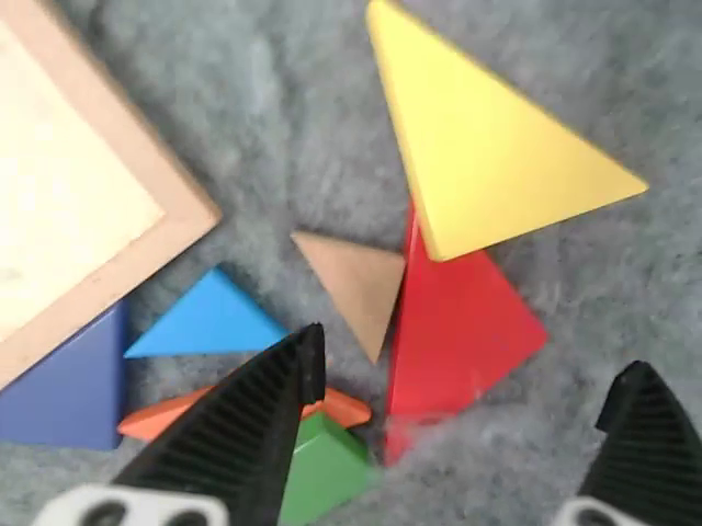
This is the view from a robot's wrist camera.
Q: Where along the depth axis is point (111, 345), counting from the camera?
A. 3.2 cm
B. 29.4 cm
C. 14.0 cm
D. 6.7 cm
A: C
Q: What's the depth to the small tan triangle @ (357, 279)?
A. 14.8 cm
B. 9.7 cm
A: A
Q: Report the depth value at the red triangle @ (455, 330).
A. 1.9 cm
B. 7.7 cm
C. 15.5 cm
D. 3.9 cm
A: C
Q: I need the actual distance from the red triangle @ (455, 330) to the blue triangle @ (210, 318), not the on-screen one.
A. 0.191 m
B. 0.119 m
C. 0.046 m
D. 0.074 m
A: D
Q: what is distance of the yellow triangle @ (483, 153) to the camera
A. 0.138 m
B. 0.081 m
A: A
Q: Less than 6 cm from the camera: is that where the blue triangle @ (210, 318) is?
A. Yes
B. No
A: B
